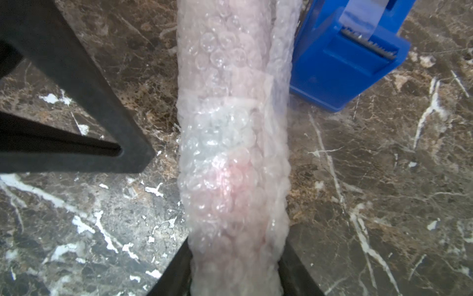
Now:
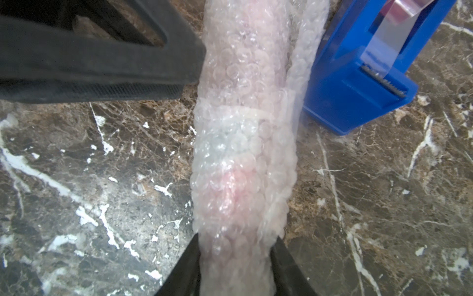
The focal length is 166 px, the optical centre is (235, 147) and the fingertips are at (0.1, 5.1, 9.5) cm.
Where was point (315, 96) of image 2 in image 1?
[300, 72]
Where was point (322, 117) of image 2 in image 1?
[311, 95]
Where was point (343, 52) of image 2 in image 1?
[323, 18]
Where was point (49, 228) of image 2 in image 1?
[49, 240]
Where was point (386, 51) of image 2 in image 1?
[370, 9]
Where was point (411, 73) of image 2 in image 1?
[411, 33]
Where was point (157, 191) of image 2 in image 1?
[148, 193]
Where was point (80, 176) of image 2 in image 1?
[72, 186]
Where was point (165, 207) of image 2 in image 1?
[158, 208]
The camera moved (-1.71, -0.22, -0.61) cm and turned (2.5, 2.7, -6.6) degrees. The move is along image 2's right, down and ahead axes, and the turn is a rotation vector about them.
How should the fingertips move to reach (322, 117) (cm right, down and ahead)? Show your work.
Match in image 1: (311, 95)
Lens distortion: small
With the camera's turn undone = (311, 95) rotated by (-2.5, -2.7, 6.6) degrees = (306, 112)
Parallax in x = 306 - 322 = -16 px
Pixels from centre = 306 - 235 = 71 px
Depth = (focal length × move right - pixels from centre × move ahead) / parallax = (166 × (-1.71) - 71 × (-0.61)) / (-16) = (-283.86 - (-43.31)) / (-16) = -240.55 / (-16) = 15.0 cm
Right of the camera ≈ 7.8 cm
Down from the camera ≈ -2.5 cm
From the fingertips = (right, down, depth) - fingertips = (7.8, -2.5, 15.0) - (0.1, 5.1, 9.5) = (7.7, -7.6, 5.5) cm
Is that point where the fingertips would close? no
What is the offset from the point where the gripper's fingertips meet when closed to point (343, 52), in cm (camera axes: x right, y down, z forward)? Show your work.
Match in image 1: (323, 18)
Lens distortion: small
With the camera's turn undone = (323, 18) rotated by (-2.5, -2.7, 6.6) degrees = (324, 42)
Parallax in x = 324 - 343 = -19 px
Pixels from centre = 324 - 235 = 89 px
Depth = (focal length × move right - pixels from centre × move ahead) / parallax = (166 × (-1.71) - 89 × (-0.61)) / (-19) = (-283.86 - (-54.29)) / (-19) = -229.57 / (-19) = 12.1 cm
Right of the camera ≈ 7.9 cm
Down from the camera ≈ -6.4 cm
From the fingertips = (right, down, depth) - fingertips = (7.9, -6.4, 12.1) - (0.1, 5.1, 9.5) = (7.8, -11.5, 2.6) cm
Is that point where the fingertips would close? no
